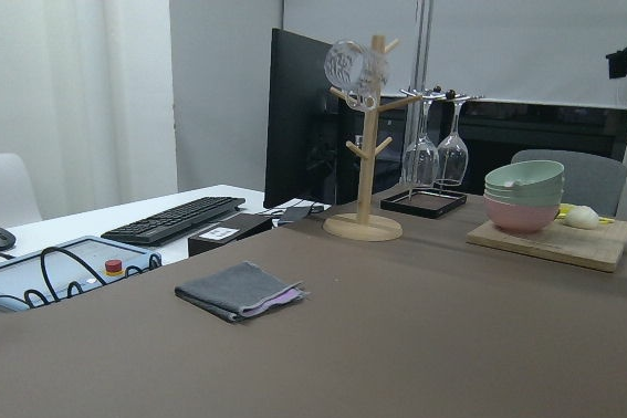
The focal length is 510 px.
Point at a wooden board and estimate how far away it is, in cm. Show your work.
Position in the image: (597, 249)
Edges: (484, 246), (624, 246)
Span in pixels = 624 − 484 = 140 px
Physical span ≈ 23.6 cm
Distance from the camera = focal length × physical span ÷ span in pixels = 510 × 23.6 ÷ 140 = 86.0 cm
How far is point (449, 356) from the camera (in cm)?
53.9
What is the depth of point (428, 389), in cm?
47.9
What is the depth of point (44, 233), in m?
1.199
